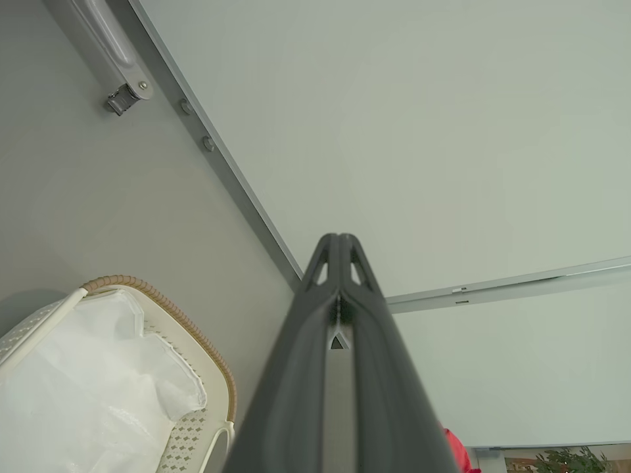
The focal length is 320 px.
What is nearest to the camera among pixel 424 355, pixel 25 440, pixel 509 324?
pixel 25 440

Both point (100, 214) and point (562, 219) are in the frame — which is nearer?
point (100, 214)

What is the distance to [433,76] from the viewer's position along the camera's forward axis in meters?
0.62

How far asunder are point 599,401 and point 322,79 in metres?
1.44

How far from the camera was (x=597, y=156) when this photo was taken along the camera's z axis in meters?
0.62

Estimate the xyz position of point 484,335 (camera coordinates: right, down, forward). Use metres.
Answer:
(0.545, 0.319, 0.982)

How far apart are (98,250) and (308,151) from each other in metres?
0.47

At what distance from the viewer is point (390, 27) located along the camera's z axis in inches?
23.43

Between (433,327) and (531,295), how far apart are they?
0.990ft

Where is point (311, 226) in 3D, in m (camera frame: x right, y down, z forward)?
(-0.008, -0.026, 0.877)

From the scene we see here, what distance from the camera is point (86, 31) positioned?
0.62 metres

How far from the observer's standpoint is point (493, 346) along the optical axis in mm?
999

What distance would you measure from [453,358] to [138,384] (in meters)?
0.98

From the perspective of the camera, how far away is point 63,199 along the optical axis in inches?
20.18

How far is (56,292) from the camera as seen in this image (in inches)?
18.50

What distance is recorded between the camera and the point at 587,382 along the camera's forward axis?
1.01m
